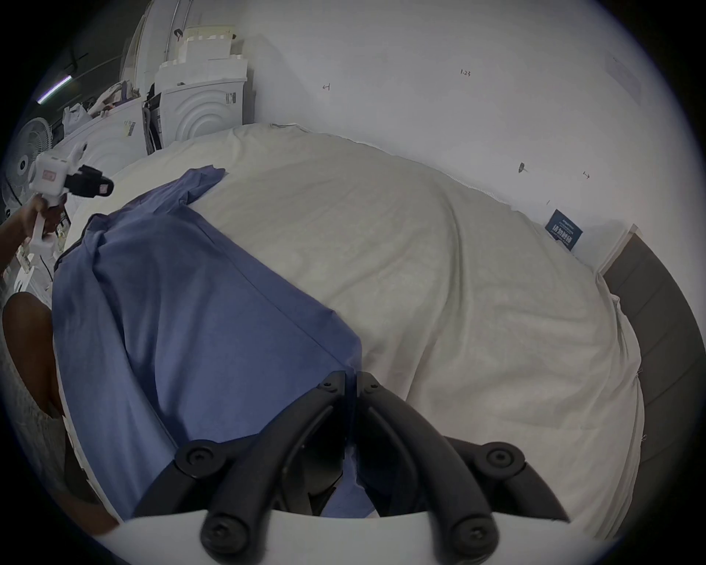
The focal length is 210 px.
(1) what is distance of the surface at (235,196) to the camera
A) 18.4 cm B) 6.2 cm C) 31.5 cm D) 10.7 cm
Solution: C
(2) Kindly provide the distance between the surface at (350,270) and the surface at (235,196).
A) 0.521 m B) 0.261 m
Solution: B
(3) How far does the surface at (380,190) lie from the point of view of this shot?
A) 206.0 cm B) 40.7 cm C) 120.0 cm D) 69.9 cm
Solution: B
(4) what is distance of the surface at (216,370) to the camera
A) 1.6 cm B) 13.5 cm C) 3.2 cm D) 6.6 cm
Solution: B
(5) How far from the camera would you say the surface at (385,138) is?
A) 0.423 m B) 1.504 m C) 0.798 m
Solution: C
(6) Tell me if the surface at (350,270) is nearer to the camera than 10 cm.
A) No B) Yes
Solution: A
